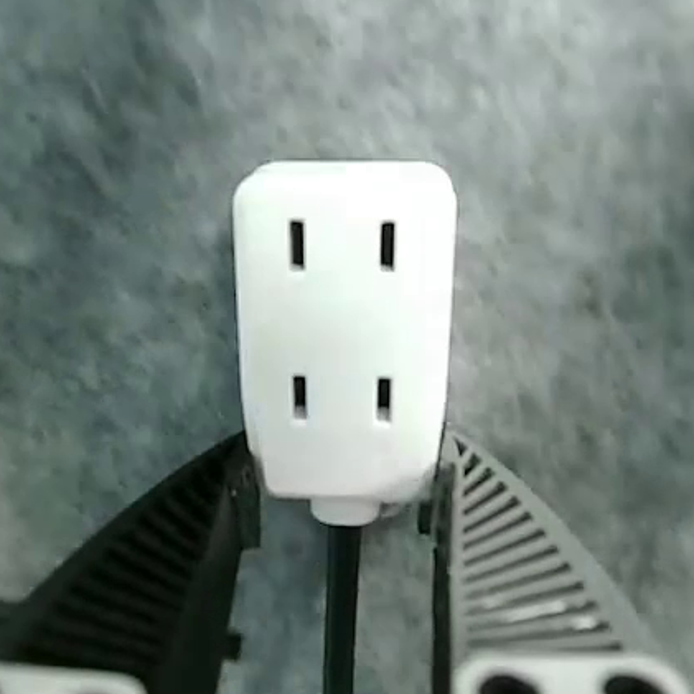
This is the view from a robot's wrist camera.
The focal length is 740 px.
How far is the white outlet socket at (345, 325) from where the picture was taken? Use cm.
10.8 centimetres
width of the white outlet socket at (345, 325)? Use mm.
31 millimetres
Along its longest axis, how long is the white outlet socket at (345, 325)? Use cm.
5.6 centimetres
